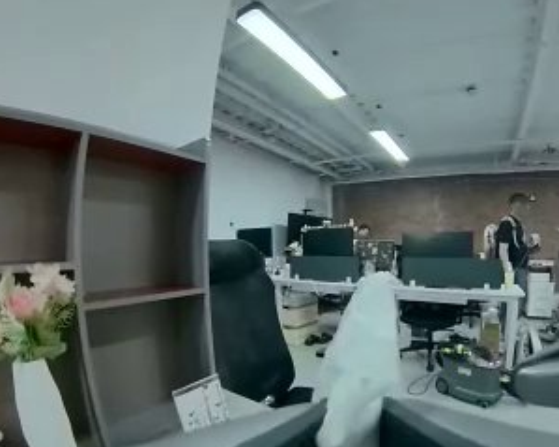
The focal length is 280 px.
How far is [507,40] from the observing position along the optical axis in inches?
67.08

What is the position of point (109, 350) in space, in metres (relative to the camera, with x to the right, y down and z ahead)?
(-0.372, 0.253, 0.543)

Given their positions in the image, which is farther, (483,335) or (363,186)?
(363,186)

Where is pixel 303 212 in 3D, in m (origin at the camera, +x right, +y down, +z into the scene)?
(0.448, -0.216, 5.331)

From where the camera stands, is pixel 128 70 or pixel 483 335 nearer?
pixel 128 70

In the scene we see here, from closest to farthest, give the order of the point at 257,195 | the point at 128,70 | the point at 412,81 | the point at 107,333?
the point at 107,333
the point at 128,70
the point at 412,81
the point at 257,195

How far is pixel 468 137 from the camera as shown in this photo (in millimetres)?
3594

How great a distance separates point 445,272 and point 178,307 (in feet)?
6.657

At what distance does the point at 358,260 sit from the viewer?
2483 mm

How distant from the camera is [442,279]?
196.0 cm

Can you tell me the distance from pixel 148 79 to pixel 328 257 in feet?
7.523

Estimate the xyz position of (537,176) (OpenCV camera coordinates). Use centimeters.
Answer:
(416.7, -93.7, 343.6)

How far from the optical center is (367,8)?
1.859 meters

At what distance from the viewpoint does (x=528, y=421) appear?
1012mm

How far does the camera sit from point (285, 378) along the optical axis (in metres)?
1.151

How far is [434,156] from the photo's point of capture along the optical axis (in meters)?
4.369

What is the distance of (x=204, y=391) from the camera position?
0.429 m

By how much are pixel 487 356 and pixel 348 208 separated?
3908mm

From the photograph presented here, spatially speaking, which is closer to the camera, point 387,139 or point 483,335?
point 483,335

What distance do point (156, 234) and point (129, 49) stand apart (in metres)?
0.435

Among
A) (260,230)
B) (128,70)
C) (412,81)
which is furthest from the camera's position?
(260,230)

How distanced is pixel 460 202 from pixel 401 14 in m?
3.373

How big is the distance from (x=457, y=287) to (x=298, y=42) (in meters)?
2.161
